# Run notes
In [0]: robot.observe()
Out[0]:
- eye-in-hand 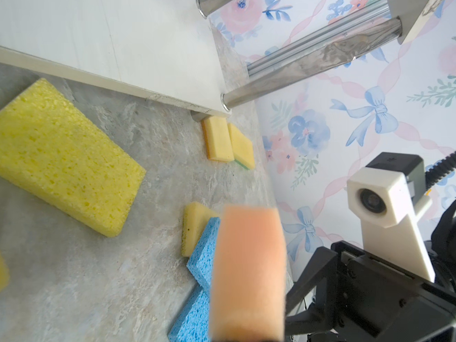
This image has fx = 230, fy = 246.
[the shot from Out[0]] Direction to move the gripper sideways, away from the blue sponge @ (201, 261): right.
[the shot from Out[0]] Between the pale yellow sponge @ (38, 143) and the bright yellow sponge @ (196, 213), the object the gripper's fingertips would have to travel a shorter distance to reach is the pale yellow sponge.
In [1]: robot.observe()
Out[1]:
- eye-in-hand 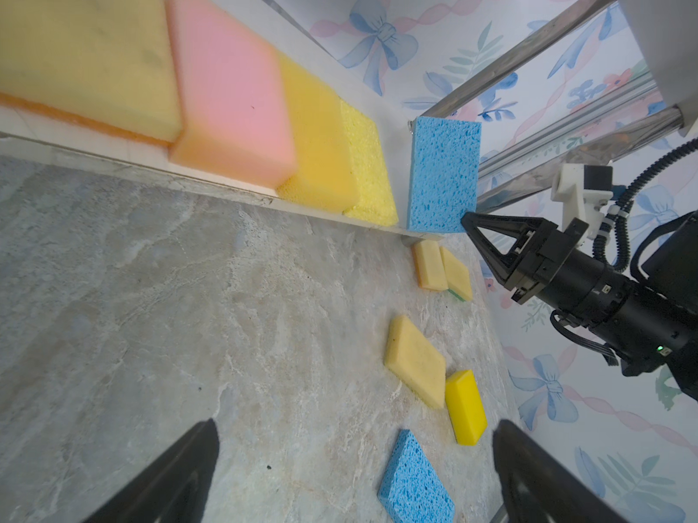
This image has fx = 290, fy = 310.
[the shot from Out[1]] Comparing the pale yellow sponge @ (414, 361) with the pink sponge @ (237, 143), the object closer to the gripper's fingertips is the pink sponge.
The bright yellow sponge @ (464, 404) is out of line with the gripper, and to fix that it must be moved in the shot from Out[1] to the left.
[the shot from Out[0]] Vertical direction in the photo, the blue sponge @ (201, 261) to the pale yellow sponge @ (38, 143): up.
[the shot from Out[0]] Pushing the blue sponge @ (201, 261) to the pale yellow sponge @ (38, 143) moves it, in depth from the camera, closer
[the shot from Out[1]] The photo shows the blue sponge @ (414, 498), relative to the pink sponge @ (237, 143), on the right.
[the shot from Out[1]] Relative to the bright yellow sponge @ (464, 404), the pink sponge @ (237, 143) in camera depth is closer.
